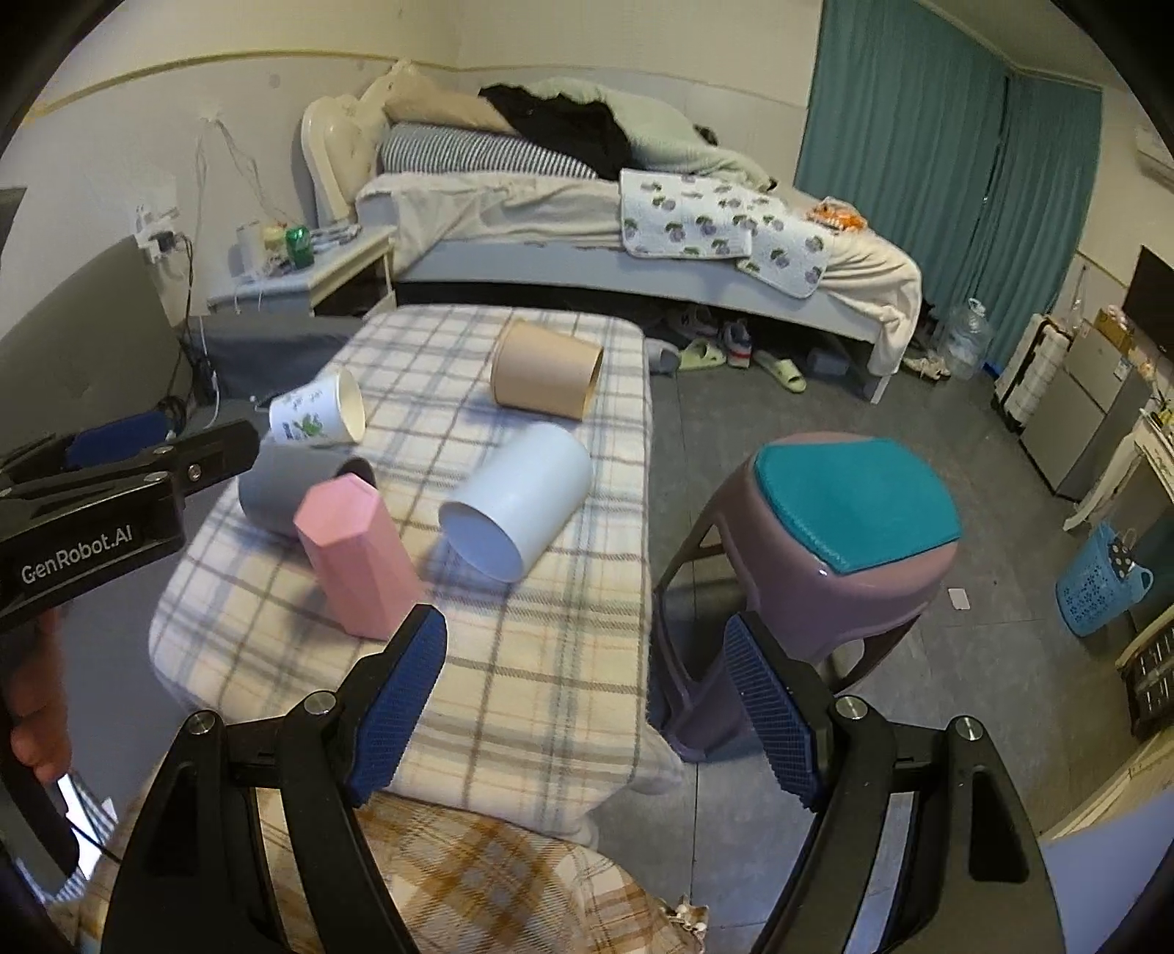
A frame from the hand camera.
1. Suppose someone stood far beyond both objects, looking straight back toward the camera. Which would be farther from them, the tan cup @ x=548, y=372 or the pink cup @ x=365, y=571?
the pink cup
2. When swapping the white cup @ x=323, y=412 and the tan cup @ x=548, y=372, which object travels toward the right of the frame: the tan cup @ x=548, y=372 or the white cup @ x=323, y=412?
the white cup
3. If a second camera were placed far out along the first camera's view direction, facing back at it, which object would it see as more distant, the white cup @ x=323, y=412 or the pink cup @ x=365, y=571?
the pink cup
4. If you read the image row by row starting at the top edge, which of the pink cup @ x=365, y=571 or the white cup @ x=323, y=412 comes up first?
the white cup
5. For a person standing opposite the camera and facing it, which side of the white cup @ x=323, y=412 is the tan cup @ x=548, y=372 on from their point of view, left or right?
left
